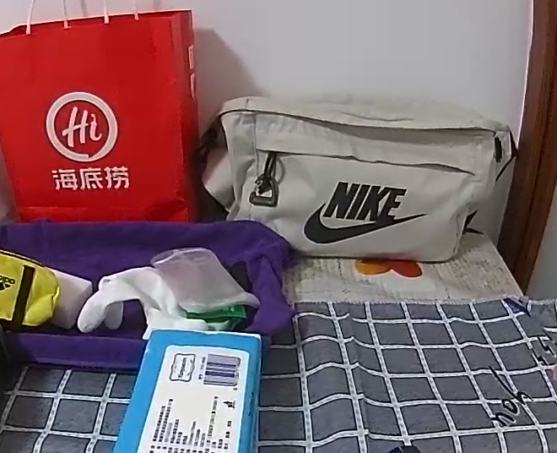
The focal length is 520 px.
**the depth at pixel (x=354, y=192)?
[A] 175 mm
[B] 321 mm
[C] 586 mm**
C

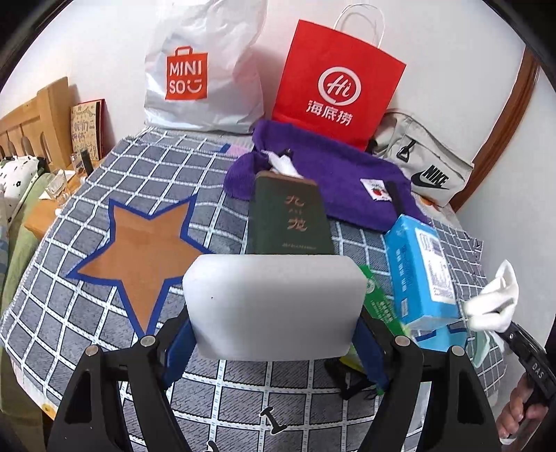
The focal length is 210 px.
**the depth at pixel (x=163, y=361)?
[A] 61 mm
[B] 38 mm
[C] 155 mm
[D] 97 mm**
A

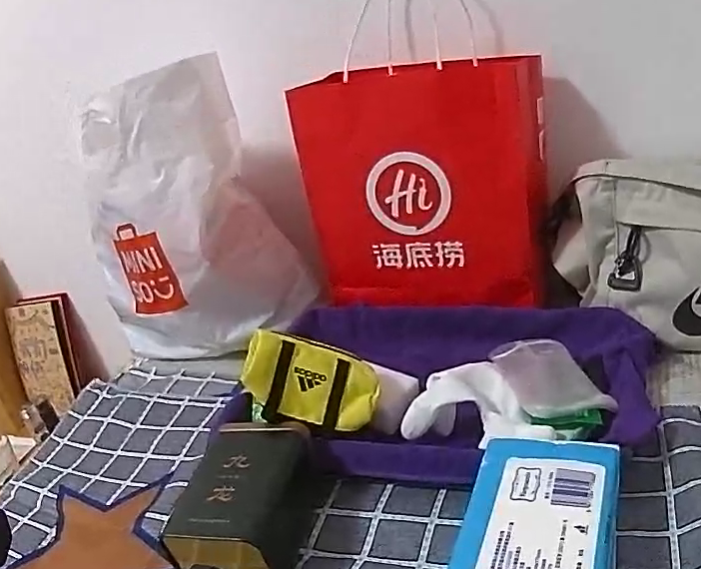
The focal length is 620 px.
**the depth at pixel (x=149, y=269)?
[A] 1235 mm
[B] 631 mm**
B

